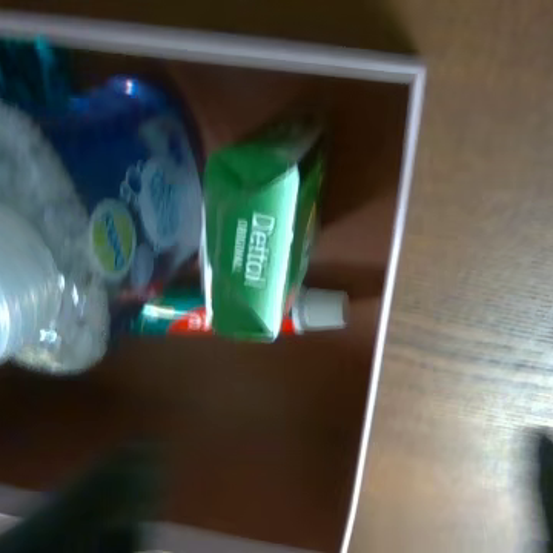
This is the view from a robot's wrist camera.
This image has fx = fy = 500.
To face the green packet head-on, the hand should translate 17 millimetres to the left and 42 millimetres up.
Projected onto the approach axis, the distance from the fingertips to the toothpaste tube at pixel column 172, row 314 comes to 137 millimetres.
The along-axis distance from the fingertips to the green packet works out to 58 millimetres.
